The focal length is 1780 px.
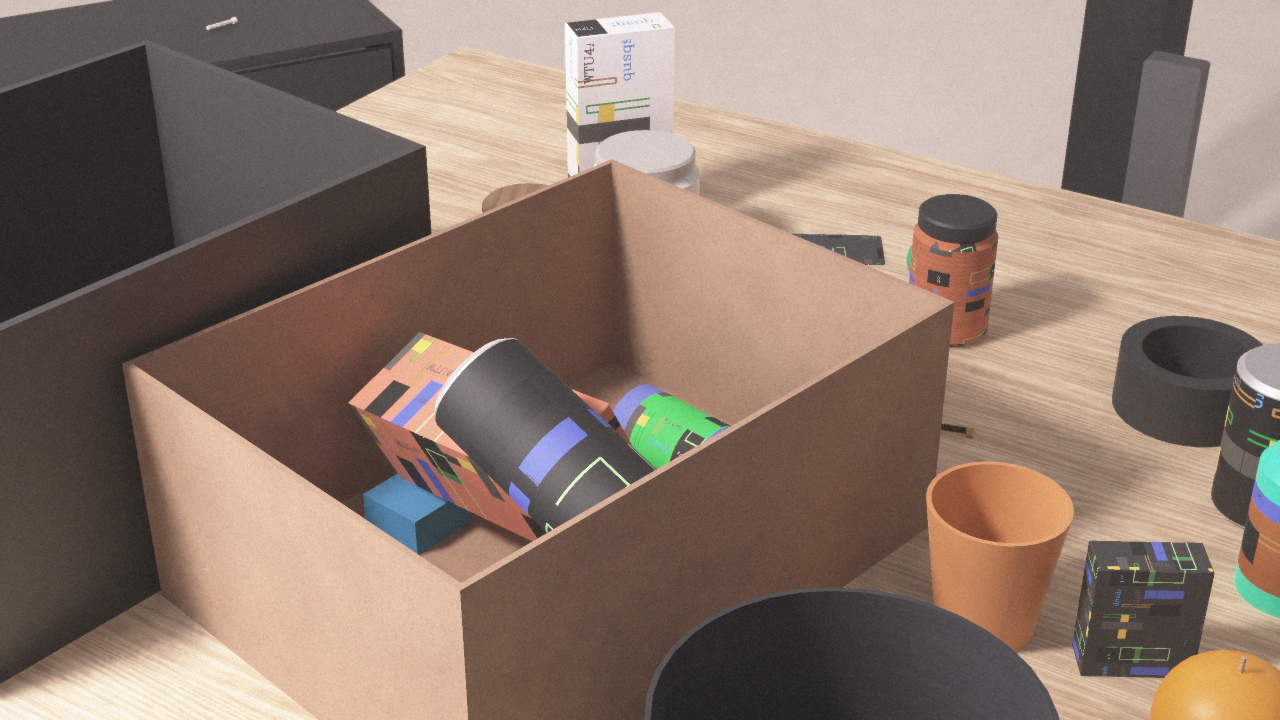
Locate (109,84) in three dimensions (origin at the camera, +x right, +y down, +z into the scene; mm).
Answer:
(-393, -204, 1320)

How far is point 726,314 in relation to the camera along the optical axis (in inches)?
49.06

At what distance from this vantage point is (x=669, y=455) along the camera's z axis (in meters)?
1.179

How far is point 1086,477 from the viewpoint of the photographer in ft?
4.048

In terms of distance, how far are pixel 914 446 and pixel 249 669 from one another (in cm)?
43.2

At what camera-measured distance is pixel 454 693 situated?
35.24 inches

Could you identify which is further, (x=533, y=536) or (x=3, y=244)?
(x=3, y=244)

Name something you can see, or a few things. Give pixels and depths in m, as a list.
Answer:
- can [534,434]: 0.950 m
- box [1141,607]: 1.028 m

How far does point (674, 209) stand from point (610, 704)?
396mm

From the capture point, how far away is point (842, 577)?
1124mm

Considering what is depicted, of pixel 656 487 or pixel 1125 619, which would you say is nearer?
pixel 656 487

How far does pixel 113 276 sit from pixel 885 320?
0.474 meters

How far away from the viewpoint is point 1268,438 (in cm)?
113.8

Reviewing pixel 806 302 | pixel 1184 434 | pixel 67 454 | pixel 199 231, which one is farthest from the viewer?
pixel 199 231

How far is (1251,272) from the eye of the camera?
1.493m

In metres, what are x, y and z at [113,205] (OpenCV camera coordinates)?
(-0.402, -0.118, 1.359)

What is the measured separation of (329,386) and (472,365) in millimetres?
217

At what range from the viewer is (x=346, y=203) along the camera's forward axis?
3.729 ft
